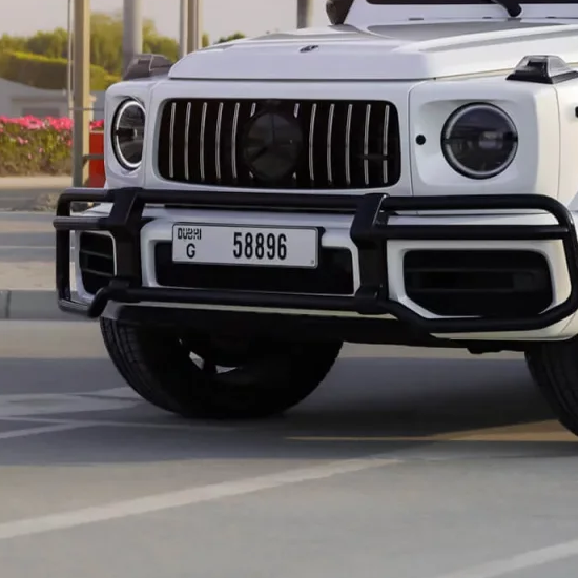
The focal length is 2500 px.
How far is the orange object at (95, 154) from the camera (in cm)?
1209.4
